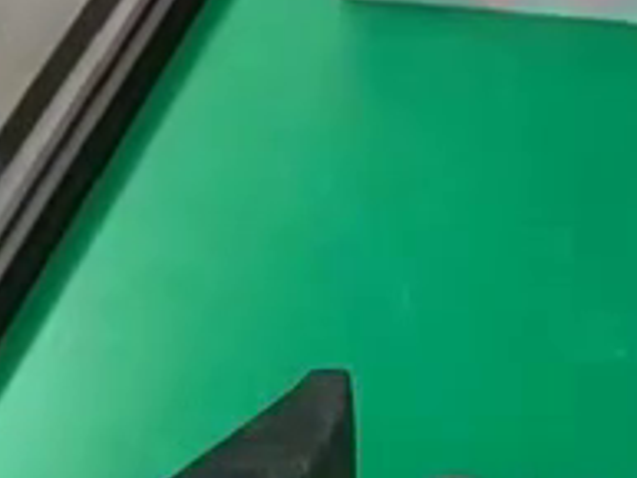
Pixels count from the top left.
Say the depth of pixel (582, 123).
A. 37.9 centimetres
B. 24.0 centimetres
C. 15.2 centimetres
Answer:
A
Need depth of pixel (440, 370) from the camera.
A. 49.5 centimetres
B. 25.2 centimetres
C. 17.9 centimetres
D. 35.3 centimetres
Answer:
D
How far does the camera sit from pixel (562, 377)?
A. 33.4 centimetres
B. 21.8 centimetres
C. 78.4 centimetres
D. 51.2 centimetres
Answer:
A
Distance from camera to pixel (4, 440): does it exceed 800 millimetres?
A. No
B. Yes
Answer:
A
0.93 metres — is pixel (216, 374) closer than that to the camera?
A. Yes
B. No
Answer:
A
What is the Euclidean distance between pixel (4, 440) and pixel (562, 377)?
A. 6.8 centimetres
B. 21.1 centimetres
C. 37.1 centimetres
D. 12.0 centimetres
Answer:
B
